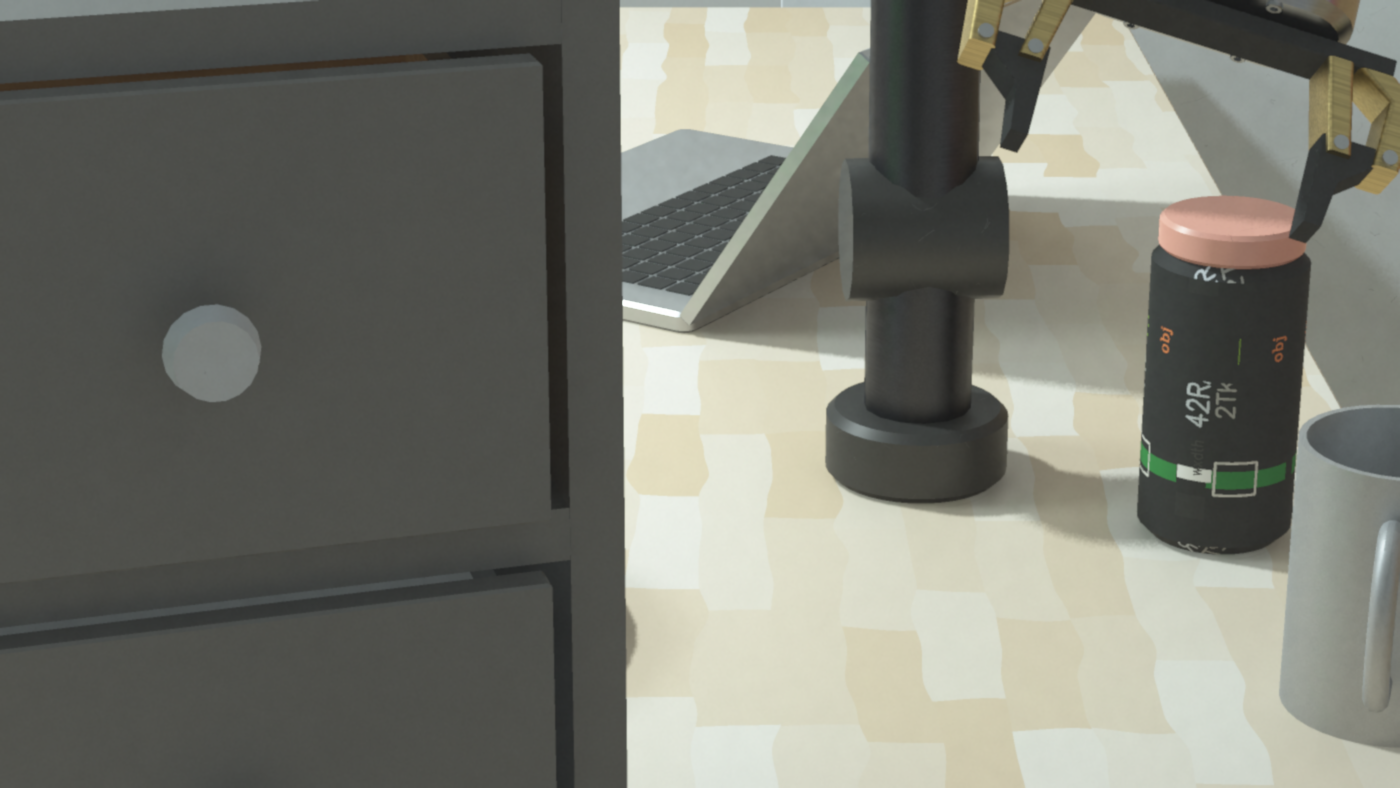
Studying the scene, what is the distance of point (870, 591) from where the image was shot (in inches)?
50.92

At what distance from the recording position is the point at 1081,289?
1683 millimetres

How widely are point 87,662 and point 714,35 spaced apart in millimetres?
1443

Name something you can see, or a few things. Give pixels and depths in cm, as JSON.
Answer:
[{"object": "jar", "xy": [1223, 375], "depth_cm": 129.4}]

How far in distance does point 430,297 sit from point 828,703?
38.6 cm

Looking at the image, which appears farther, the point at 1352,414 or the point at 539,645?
the point at 1352,414

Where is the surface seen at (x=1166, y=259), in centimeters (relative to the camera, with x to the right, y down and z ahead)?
(20.7, -6.0, 130.1)

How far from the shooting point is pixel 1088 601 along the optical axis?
1.284 m

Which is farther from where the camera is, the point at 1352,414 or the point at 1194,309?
the point at 1194,309

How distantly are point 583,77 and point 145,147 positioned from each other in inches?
5.14

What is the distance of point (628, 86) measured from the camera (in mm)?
2112

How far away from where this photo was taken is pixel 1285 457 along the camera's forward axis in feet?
4.331

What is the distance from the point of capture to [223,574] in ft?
2.908

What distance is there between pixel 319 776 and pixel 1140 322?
825 mm

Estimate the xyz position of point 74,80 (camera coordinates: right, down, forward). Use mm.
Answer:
(-207, -104, 969)

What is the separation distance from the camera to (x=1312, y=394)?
1524 millimetres

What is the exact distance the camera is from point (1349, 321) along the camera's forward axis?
8.139ft

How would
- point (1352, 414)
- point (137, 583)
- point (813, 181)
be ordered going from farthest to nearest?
1. point (813, 181)
2. point (1352, 414)
3. point (137, 583)
